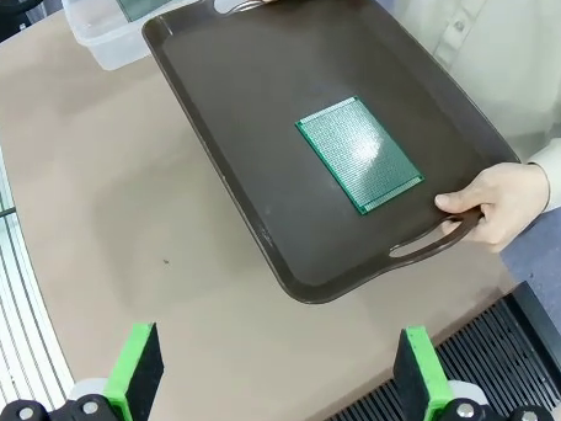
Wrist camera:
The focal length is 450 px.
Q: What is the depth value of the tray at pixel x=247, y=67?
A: 52.5 cm
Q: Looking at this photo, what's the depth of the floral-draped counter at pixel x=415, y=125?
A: floral-draped counter not visible
